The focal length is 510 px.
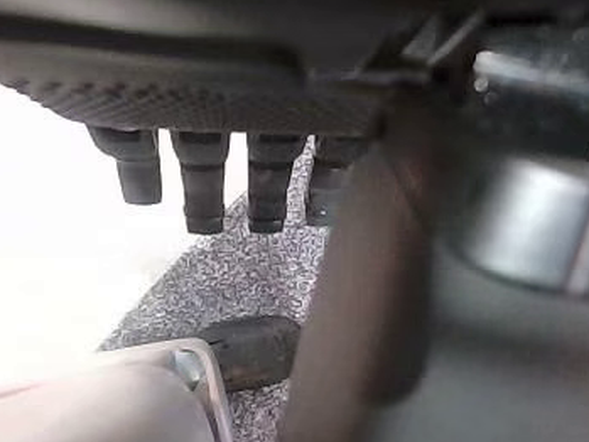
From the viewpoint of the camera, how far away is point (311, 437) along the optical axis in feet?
0.197

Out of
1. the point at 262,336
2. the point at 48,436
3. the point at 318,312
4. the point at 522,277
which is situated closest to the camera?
the point at 522,277

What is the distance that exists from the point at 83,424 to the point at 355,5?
10.2 cm

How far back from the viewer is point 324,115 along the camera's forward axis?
66 mm

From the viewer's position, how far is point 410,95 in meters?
0.054

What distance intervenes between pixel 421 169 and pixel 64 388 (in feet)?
0.380

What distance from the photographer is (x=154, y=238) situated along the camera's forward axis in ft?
1.774

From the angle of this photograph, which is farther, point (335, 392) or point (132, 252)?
point (132, 252)

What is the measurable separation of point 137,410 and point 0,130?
514 millimetres

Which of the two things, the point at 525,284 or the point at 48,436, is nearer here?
the point at 525,284

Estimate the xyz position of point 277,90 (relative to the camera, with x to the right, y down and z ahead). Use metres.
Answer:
(-0.002, -0.014, 0.056)

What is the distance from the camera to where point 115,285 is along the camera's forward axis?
0.526m

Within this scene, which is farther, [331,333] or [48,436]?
[48,436]

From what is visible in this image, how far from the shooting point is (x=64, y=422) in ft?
0.344

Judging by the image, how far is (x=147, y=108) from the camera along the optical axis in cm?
6.5

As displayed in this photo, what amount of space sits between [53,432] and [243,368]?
40.7 centimetres

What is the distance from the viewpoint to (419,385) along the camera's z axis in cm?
4.8

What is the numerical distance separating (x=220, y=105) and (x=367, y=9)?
2.3 cm

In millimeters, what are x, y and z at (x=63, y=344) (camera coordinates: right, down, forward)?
(-244, 131, 508)

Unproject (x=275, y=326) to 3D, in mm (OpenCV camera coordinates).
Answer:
(-19, 108, 518)

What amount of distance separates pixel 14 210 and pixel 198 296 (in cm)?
21.9

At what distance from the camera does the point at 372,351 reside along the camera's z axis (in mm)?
51

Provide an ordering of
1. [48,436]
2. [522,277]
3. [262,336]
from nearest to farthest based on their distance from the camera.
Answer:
1. [522,277]
2. [48,436]
3. [262,336]
